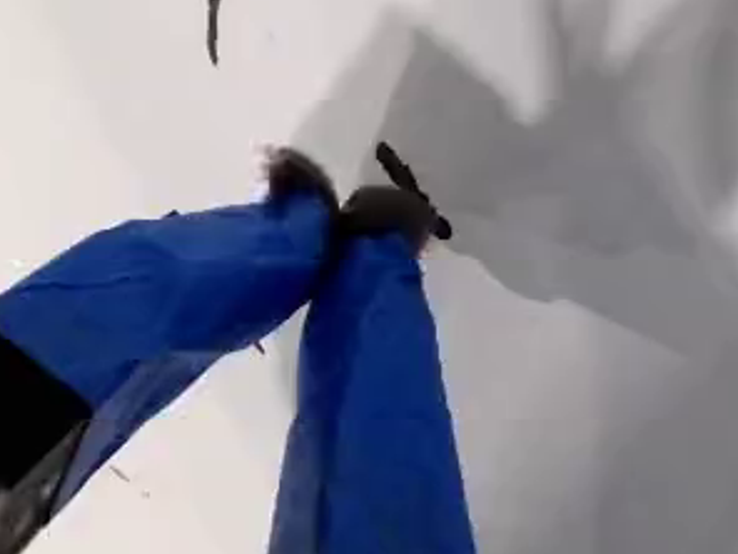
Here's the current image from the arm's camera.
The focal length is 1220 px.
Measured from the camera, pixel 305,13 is 6.5 in away.
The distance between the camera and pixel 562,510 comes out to 6.2 in.
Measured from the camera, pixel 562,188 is 5.8 in away.
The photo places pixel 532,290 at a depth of 6.0 in.
